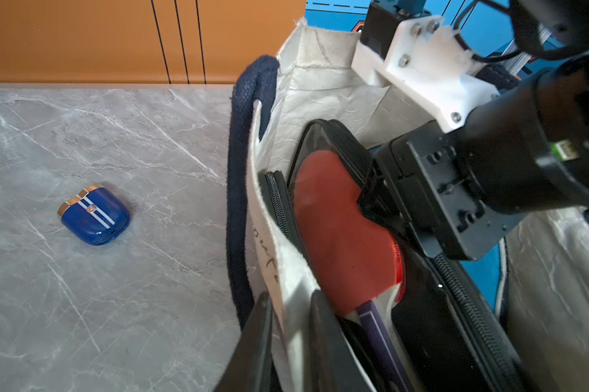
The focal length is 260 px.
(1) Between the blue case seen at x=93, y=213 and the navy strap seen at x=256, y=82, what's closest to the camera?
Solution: navy strap
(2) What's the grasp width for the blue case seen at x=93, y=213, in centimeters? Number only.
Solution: 6.8
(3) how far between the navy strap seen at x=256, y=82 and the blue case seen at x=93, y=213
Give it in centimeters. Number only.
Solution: 28.7
